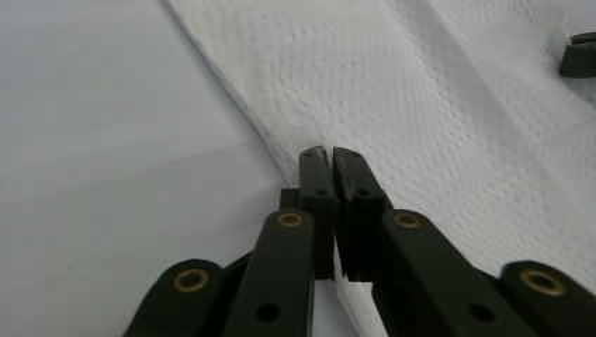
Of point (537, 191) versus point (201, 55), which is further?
point (537, 191)

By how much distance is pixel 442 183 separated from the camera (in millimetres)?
149

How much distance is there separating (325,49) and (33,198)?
0.397 feet

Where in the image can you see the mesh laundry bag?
(422, 106)

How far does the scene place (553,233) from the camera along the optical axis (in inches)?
6.87

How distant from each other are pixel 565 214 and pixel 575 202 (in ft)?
0.05

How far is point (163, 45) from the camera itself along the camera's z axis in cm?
11.6

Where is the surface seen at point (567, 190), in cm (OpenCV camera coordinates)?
(16.9, 1.4, 19.0)

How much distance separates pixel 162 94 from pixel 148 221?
48 mm

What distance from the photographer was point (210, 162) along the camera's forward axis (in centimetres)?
11.5

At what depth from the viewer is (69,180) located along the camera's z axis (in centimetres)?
9.7

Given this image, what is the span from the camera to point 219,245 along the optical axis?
108 millimetres

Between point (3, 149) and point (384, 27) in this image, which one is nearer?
point (3, 149)

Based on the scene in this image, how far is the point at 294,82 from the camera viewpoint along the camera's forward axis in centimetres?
12.4

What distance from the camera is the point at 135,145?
0.11m

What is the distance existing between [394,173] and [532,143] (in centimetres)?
11.5

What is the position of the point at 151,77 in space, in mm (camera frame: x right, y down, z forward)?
(-56, -35, 116)

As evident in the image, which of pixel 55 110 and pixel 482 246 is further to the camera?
pixel 482 246
